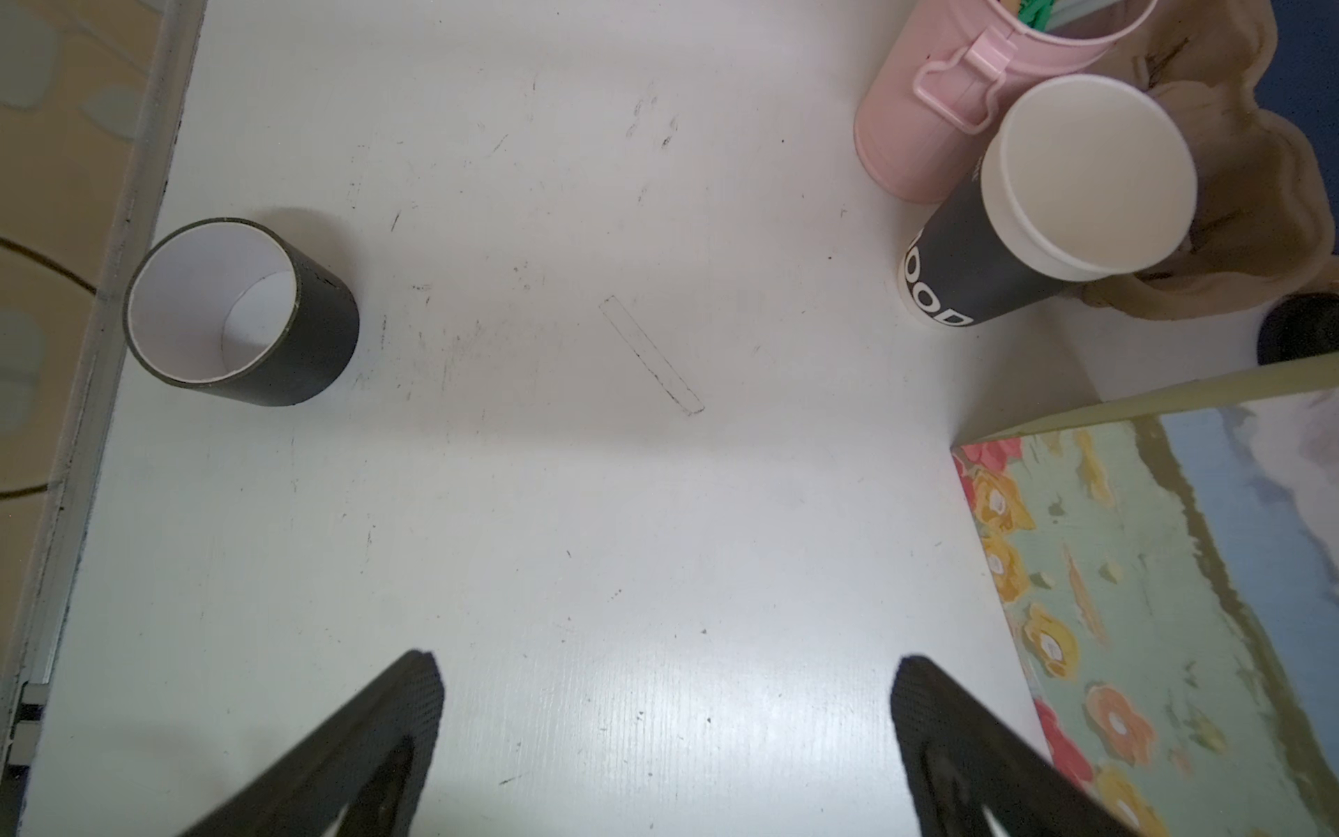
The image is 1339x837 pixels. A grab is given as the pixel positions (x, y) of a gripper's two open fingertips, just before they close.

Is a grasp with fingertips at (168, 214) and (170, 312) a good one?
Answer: No

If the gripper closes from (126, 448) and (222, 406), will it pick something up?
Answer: No

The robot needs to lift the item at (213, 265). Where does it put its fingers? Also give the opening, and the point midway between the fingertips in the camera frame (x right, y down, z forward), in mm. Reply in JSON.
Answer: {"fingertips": [[287, 283], [312, 238]], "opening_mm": 29, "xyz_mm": [-215, -86, 272]}

